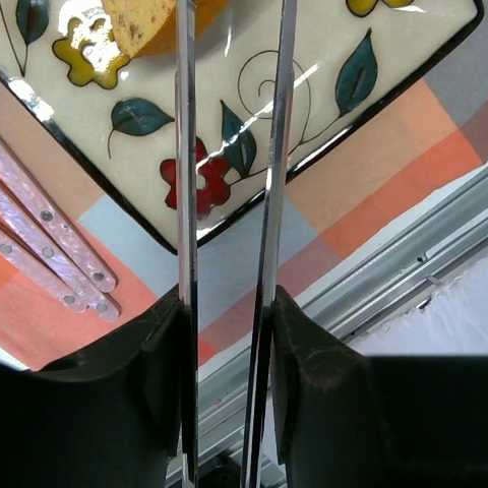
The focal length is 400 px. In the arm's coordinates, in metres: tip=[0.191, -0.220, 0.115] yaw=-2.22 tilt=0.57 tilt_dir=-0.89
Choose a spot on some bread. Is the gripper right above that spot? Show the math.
Bread: pixel (142, 22)
Spot straight below the gripper: (213, 229)
Offset right in the image: about -0.031 m
Offset up in the image: about 0.103 m
Image right, in the arm's axes = (cos(yaw), sin(yaw)) = (cos(-2.22), sin(-2.22)) = (-0.605, -0.797)
Image up, in the arm's axes = (-sin(yaw), cos(yaw)) = (0.797, -0.605)
Move = offset right * image right + offset up * image up = -0.031 * (-0.605, -0.797) + 0.103 * (0.797, -0.605) = (0.101, -0.038) m
Goal = tip + move = (0.191, -0.220) + (0.101, -0.038) = (0.292, -0.258) m
Distance to move = sqrt(0.101^2 + (-0.038)^2) = 0.108 m
Lined up (within 0.02 m)? 0.108 >= 0.02, so no
